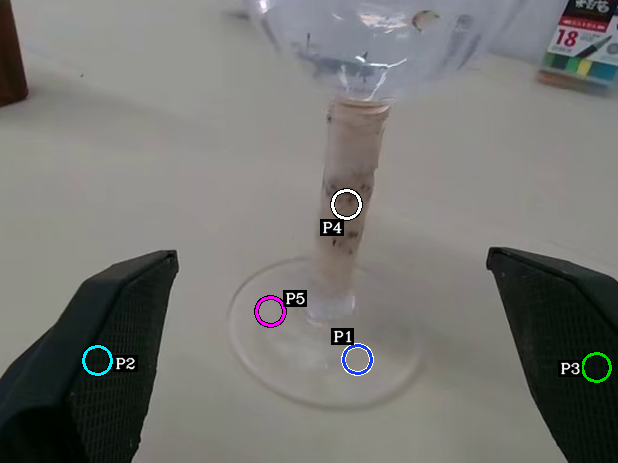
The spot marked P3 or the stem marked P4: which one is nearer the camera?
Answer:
the spot marked P3
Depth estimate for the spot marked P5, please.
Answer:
7.0in
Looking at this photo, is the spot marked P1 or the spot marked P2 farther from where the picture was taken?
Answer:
the spot marked P1
